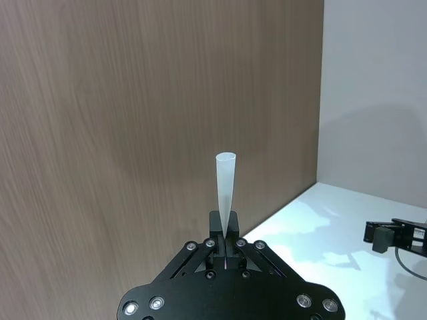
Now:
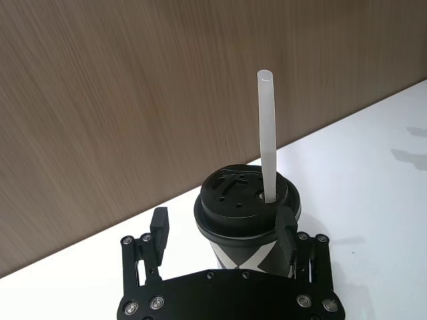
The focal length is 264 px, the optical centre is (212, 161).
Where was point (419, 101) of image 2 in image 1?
[305, 210]
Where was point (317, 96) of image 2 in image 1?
[238, 214]
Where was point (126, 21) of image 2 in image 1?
[96, 184]
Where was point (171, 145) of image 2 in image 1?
[123, 276]
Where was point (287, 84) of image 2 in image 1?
[217, 210]
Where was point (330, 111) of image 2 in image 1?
[247, 223]
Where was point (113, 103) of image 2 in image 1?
[75, 251]
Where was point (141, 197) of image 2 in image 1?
out of view
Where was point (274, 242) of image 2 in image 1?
out of view
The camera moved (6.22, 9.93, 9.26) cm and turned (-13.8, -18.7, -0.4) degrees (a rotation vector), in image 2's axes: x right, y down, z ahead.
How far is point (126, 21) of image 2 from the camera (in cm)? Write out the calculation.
Match in image 1: (96, 184)
Lens distortion: small
With the camera's turn undone = (96, 184) rotated by (13.8, 18.7, 0.4) degrees = (189, 120)
Shift in y = 120 - 21 = 99 px
Pixels from centre = 120 - 161 = -41 px
Depth = (focal length × move down - pixels from centre × move ahead) / shift = (264 × 9.93 - (-41) × 9.26) / 99 = (2621.52 - (-379.66)) / 99 = 3001.18 / 99 = 30.3 cm
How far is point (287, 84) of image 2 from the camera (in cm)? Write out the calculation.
Match in image 1: (217, 210)
Lens distortion: small
With the camera's turn undone = (217, 210) rotated by (13.8, 18.7, 0.4) degrees = (306, 147)
Shift in y = 147 - 84 = 63 px
Pixels from centre = 147 - 161 = -14 px
Depth = (focal length × move down - pixels from centre × move ahead) / shift = (264 × 9.93 - (-14) × 9.26) / 63 = (2621.52 - (-129.64)) / 63 = 2751.16 / 63 = 43.7 cm
